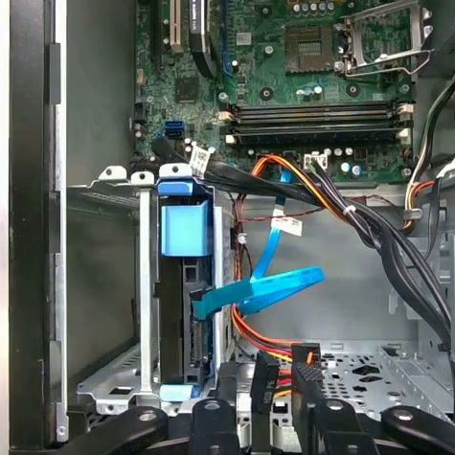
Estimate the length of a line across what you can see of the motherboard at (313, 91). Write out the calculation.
True span ~ 24.2 cm
Opposite edges: (136, 91), (411, 91)
Span in the image = 411 - 136 = 275 px
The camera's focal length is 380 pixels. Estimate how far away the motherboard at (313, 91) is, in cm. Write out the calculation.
Depth = focal length * true span / span in the image = 380 * 24.2 / 275 = 33.4 cm
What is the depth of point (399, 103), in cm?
31.4
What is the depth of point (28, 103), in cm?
18.8
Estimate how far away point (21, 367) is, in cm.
18.6
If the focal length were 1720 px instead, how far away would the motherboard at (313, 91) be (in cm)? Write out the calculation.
Depth = focal length * true span / span in the image = 1720 * 24.2 / 275 = 151.4 cm
